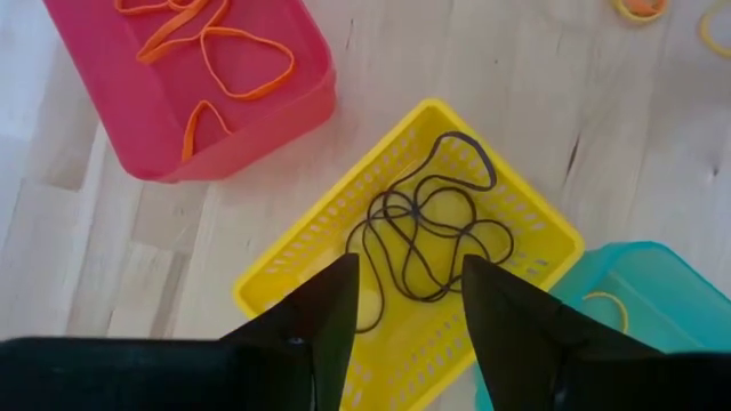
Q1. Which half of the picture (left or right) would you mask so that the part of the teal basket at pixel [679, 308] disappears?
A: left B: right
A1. B

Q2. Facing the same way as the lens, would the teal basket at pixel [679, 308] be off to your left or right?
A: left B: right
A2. B

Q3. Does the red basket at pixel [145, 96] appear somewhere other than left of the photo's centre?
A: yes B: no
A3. B

